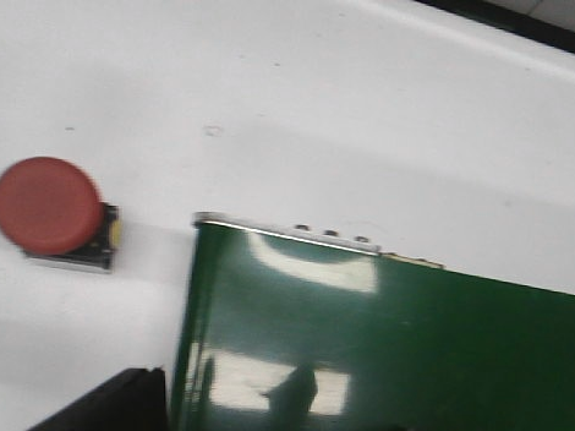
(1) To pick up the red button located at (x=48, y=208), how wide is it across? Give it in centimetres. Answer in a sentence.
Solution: From the image, the width of the red button located at (x=48, y=208) is estimated at 3.9 cm.
